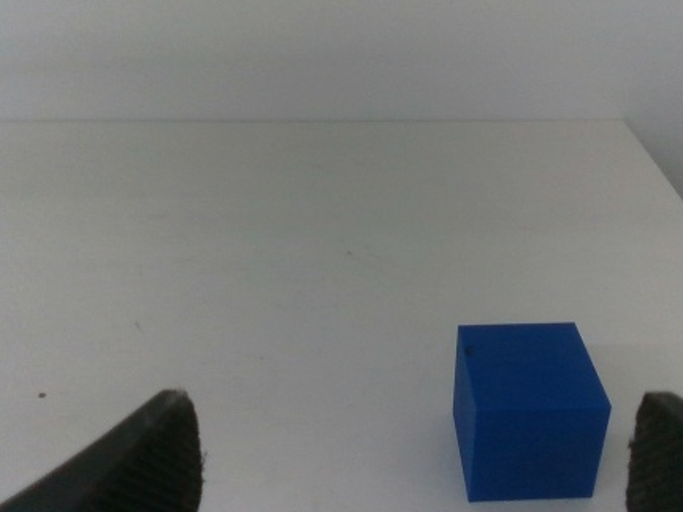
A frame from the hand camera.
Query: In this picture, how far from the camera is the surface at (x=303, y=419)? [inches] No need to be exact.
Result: That's 13 inches.
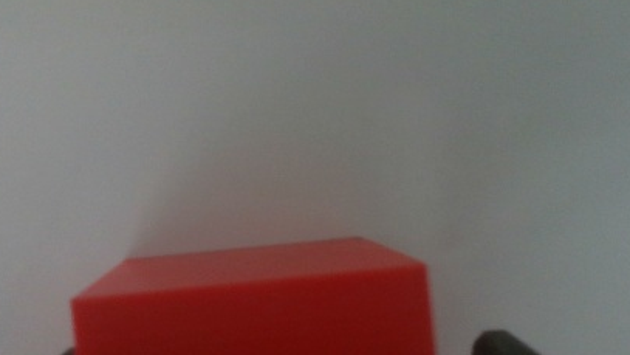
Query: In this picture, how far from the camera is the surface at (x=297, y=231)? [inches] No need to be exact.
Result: That's 6 inches.
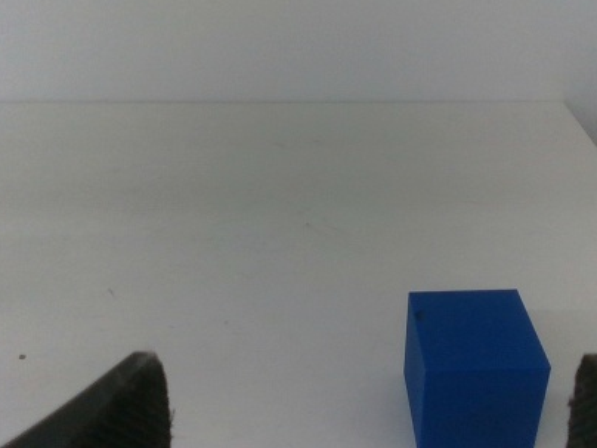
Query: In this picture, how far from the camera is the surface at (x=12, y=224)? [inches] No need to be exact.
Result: That's 18 inches.
